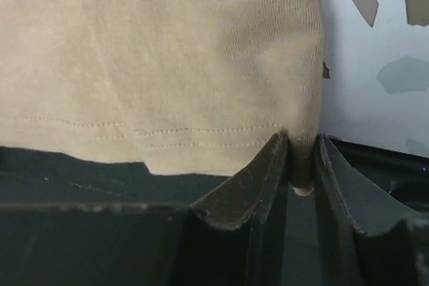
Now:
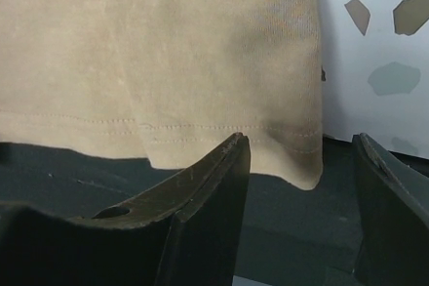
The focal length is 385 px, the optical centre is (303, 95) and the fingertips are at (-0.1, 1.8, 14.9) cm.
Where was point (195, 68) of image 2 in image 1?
[186, 68]
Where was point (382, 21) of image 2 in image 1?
[393, 11]
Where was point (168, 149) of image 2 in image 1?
[165, 155]
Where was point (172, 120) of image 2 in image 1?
[167, 124]
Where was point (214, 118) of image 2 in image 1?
[211, 121]
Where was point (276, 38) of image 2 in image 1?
[271, 33]
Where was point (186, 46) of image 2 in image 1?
[174, 44]
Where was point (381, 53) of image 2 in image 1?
[392, 46]
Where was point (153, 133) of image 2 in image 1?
[148, 139]
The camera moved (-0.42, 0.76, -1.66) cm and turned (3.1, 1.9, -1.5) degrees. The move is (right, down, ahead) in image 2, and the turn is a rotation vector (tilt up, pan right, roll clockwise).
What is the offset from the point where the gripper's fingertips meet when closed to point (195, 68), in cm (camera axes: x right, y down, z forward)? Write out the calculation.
Same point in image 1: (186, 68)
Lens distortion: small
With the camera's turn undone = (186, 68) rotated by (-3.1, -1.9, 1.5) degrees = (173, 85)
Parallax in x = 173 - 195 = -22 px
Pixels from centre = 173 - 303 = -130 px
Depth = (focal length · move right - pixels from centre · move ahead) / parallax = (385 · (-0.42) - (-130) · (-1.66)) / (-22) = (-161.7 - 215.8) / (-22) = -377.5 / (-22) = 17.2 cm
Right of the camera = (x - centre x) · depth / focal length = (195 - 303) · 17.2 / 385 = -4.8 cm
Down from the camera = (y - centre y) · depth / focal length = (68 - 95) · 17.2 / 385 = -1.2 cm
From the fingertips = (right, down, depth) - fingertips = (-4.8, -1.2, 17.2) - (-0.1, 1.8, 14.9) = (-4.7, -3.0, 2.3) cm
If I closed now, would that point be between the fingertips? no
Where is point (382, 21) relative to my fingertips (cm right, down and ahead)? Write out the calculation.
Same point in image 1: (393, 11)
Lens distortion: small
With the camera's turn undone = (393, 11) rotated by (-3.1, -1.9, 1.5) degrees = (381, 35)
Parallax in y = 35 - 21 = 14 px
Pixels from centre = 35 - 95 = -60 px
Depth = (focal length · move down - pixels from centre · move ahead) / parallax = (385 · 0.76 - (-60) · (-1.66)) / 14 = (292.6 - 99.6) / 14 = 193 / 14 = 13.8 cm
Right of the camera = (x - centre x) · depth / focal length = (382 - 303) · 13.8 / 385 = 2.8 cm
Down from the camera = (y - centre y) · depth / focal length = (21 - 95) · 13.8 / 385 = -2.7 cm
From the fingertips = (right, down, depth) - fingertips = (2.8, -2.7, 13.8) - (-0.1, 1.8, 14.9) = (2.9, -4.5, -1.1) cm
If I closed now, would that point be between the fingertips? no
